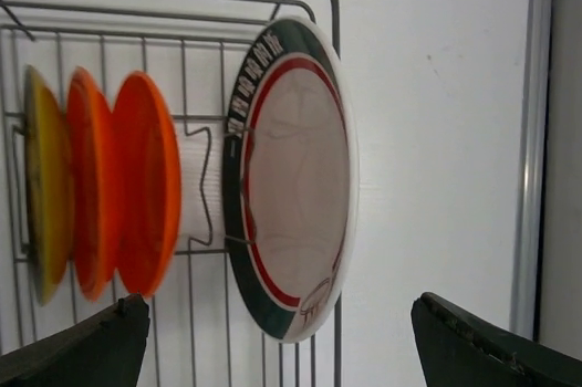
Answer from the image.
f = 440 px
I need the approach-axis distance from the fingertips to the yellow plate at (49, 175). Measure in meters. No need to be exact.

0.09m

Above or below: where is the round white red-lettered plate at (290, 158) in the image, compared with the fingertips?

Above

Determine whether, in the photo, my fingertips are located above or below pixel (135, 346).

Above

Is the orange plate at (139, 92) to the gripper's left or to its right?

Left

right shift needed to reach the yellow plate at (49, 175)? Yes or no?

No

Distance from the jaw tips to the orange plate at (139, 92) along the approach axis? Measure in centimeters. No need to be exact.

16cm

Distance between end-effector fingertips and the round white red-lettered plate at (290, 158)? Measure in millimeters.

136mm

